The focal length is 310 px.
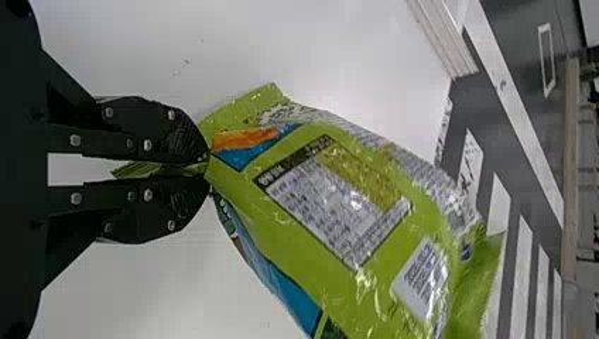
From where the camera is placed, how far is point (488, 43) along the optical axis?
3081mm

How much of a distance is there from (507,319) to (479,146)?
176.4 cm

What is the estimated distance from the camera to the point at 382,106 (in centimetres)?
42.4

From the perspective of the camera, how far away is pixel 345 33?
0.381 m

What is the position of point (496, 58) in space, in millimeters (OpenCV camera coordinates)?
(2047, -1169, 3241)

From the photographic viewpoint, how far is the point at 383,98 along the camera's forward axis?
0.427m

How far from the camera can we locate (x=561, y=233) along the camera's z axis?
16.432 feet

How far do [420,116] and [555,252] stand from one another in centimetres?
569.6

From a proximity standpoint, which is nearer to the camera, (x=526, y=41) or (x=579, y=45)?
(x=526, y=41)

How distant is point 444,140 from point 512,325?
7.342 feet

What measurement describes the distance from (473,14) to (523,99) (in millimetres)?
1680

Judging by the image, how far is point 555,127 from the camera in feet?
17.163

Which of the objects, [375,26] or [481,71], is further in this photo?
[481,71]

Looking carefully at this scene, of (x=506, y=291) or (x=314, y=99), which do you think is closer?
(x=314, y=99)

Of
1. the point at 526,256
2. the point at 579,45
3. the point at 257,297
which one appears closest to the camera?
the point at 257,297

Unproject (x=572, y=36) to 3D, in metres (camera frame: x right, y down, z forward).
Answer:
(6.145, -3.029, 6.979)

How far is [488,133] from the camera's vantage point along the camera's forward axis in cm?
291.9

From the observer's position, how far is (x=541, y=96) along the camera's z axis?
15.167 ft

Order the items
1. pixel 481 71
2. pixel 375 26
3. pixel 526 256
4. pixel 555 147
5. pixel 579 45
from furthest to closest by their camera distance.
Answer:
pixel 579 45 → pixel 555 147 → pixel 526 256 → pixel 481 71 → pixel 375 26

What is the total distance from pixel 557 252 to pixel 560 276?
377 millimetres

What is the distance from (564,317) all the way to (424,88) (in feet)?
20.329

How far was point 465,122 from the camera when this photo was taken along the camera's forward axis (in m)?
2.560

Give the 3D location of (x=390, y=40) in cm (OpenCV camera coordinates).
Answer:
(12.7, -18.8, 44.9)
